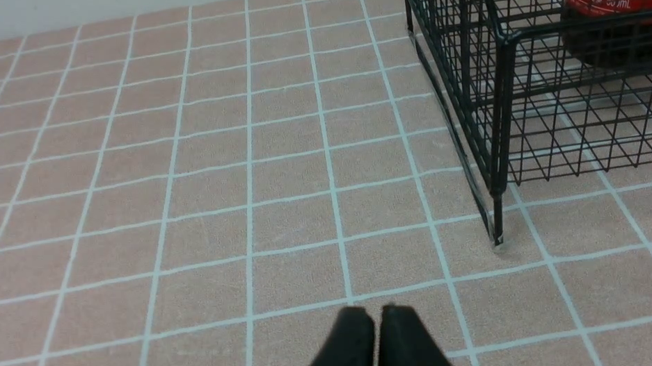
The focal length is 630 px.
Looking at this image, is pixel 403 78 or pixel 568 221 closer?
pixel 568 221

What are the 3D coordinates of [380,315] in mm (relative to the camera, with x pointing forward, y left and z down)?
(270, -24, 58)

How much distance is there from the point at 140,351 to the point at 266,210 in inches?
3.93

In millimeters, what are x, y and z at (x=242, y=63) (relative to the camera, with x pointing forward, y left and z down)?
(481, 63, -90)

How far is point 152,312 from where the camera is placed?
0.310 m

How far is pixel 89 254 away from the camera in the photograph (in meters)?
0.348

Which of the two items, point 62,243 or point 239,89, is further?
point 239,89

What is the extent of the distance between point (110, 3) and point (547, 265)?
1.485 feet

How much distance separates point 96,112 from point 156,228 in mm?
145

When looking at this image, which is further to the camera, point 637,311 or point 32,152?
point 32,152

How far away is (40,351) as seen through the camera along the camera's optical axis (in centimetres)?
30.3

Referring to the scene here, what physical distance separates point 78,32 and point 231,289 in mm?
356

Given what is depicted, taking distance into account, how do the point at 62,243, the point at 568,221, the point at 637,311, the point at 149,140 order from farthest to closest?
the point at 149,140, the point at 62,243, the point at 568,221, the point at 637,311

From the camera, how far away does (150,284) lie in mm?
324

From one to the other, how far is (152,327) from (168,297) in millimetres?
18

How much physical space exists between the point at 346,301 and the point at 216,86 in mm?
226

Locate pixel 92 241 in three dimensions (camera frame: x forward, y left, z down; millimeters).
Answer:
(356, 128, 32)

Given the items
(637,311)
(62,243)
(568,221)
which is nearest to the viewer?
(637,311)

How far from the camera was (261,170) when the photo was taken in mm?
380

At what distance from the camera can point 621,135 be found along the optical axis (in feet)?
1.155

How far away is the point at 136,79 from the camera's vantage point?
1.599 feet

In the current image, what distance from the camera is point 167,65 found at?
0.495 meters

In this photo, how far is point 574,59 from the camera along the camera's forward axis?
40.9 cm
